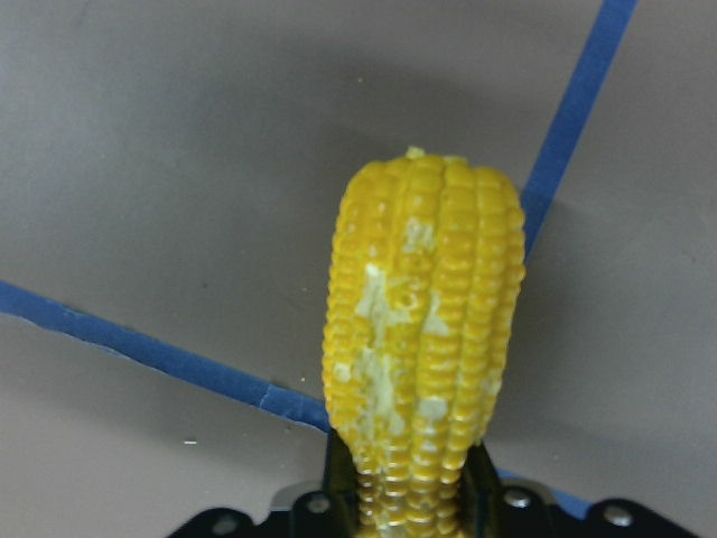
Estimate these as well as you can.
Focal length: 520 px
### From this vantage point, how far off is pixel (112,95)? Tell me briefly.
Seen from the camera, pixel (112,95) lies at a depth of 16.3 centimetres.

### pixel (315,395) further than 30 centimetres from cam
True or false?
false

### Any idea how far pixel (112,95) is from pixel (373,481)? Tell me briefly.
The distance from pixel (112,95) to pixel (373,481) is 13.9 centimetres.

### Which one is deeper in the image, pixel (641,145) or pixel (373,481)? Tell me briefly.
In this photo, of pixel (373,481) and pixel (641,145), the more distant one is pixel (641,145).

### Quick check: how far is pixel (586,465) from pixel (683,428)? Tell me briefly.
The 3D distance between pixel (586,465) and pixel (683,428) comes to 3.5 centimetres.

### What's the as-the-crow-flies distance from pixel (463,215) to pixel (641,145)? Tell me briefly.
Going straight from pixel (463,215) to pixel (641,145) covers 8.3 centimetres.

### How far away does pixel (586,465) sit from the point where this was shot? Tell me briefly.
From the viewpoint of this photo, pixel (586,465) is 17.8 centimetres away.

